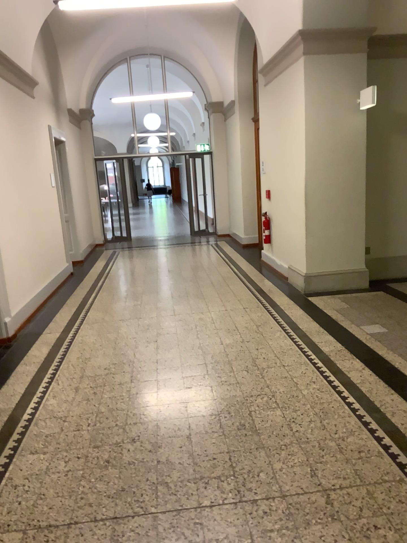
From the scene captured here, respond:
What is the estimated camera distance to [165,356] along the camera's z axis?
153 inches

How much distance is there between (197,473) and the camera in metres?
2.34

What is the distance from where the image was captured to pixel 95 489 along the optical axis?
7.41 feet

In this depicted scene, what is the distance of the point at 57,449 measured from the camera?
2.62m

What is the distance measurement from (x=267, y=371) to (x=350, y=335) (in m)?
1.07

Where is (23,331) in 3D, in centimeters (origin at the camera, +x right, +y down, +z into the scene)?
(-200, 67, 495)

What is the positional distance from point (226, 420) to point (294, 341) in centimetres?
143

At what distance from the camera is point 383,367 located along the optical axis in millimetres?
3420

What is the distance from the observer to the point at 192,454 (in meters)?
2.51

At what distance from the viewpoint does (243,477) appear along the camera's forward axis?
2.29 meters

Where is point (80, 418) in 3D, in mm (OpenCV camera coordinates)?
(-815, 973, 2955)

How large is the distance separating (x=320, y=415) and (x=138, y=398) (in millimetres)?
1247

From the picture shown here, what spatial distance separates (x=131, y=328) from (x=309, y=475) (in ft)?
9.00

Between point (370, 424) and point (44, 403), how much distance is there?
2193 millimetres

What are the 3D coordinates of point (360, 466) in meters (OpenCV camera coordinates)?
(0.80, 1.01, 2.31)

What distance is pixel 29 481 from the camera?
236 centimetres

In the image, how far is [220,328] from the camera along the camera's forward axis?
4488 mm
